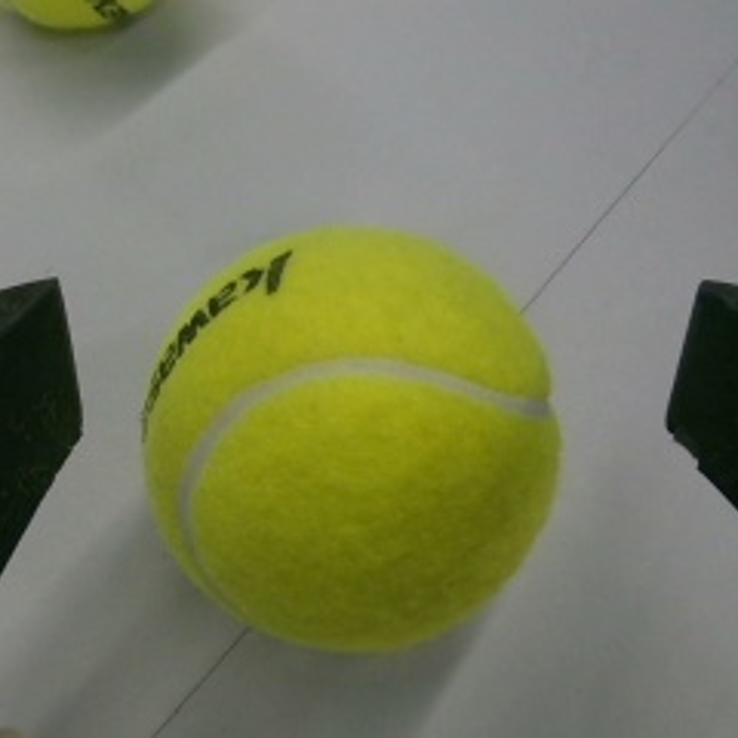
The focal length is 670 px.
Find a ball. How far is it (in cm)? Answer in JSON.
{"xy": [352, 435], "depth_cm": 8.0}
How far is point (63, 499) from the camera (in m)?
0.133
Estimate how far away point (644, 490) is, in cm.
15.1
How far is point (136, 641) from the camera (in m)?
0.124
